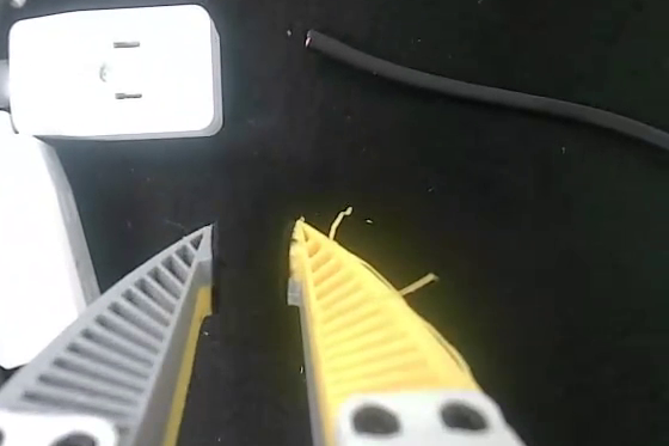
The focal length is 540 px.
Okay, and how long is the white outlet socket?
5.0 cm.
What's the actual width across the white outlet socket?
3.0 cm.
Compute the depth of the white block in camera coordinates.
11.9 cm.
